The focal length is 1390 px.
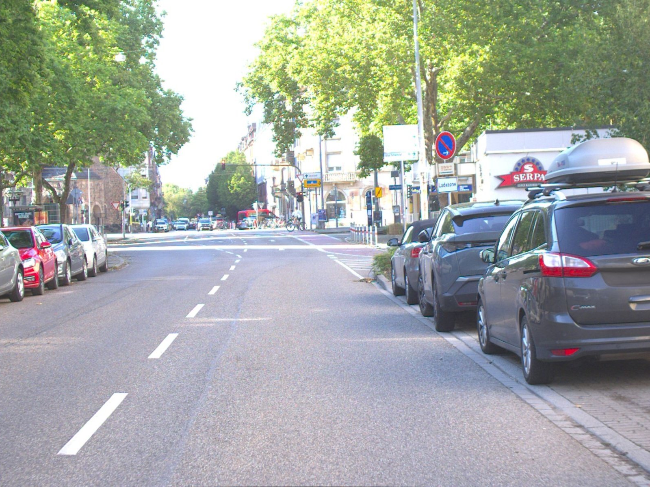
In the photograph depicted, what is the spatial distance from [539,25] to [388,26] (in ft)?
26.7

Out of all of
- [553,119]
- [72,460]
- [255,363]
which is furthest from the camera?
[553,119]

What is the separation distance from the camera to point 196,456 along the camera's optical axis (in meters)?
8.83

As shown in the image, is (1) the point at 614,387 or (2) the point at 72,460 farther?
(1) the point at 614,387

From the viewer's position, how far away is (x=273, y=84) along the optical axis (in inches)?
2854

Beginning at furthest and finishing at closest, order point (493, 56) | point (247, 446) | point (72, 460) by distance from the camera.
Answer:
1. point (493, 56)
2. point (247, 446)
3. point (72, 460)

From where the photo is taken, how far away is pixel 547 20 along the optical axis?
64.0m

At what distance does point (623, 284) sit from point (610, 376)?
5.45 feet

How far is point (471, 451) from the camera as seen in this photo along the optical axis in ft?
29.7

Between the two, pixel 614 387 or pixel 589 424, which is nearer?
pixel 589 424

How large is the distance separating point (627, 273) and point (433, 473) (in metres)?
4.02

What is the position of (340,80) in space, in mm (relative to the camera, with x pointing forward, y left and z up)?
(63336, -719, 7372)

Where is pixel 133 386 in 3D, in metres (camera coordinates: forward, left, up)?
(12.21, 1.68, -1.25)

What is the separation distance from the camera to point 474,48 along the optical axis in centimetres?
6247

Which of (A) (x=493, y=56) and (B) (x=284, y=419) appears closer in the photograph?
(B) (x=284, y=419)

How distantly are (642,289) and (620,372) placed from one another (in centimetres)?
172

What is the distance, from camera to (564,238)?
11.9 meters

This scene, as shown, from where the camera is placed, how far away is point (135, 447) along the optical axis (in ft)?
30.0

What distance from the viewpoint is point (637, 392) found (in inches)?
459

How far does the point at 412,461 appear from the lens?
8.69m

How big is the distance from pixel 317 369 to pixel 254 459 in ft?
16.3

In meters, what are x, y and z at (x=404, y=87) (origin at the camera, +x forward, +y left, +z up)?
(61.81, -3.50, 6.86)

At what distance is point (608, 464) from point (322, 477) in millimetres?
1808
